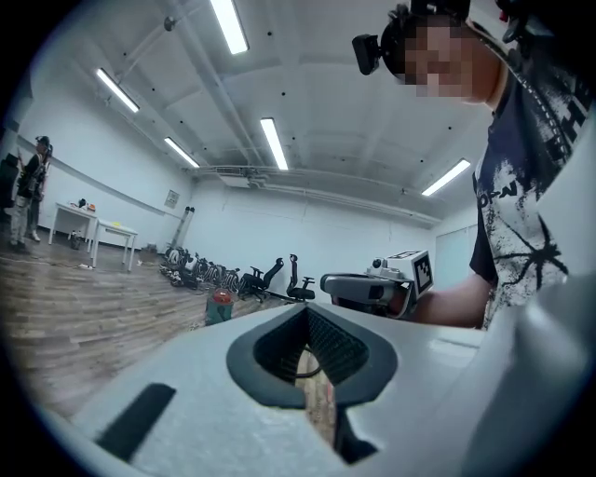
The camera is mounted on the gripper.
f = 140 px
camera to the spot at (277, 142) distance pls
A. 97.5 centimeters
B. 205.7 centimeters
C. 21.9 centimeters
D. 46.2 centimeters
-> B. 205.7 centimeters
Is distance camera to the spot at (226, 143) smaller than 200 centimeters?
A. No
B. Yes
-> A. No
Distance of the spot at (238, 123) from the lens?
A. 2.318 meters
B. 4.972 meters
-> A. 2.318 meters
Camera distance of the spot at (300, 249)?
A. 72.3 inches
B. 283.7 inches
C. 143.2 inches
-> C. 143.2 inches
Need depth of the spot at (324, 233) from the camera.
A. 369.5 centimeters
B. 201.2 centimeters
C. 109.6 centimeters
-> A. 369.5 centimeters
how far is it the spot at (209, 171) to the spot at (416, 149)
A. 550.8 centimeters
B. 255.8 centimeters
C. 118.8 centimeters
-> A. 550.8 centimeters
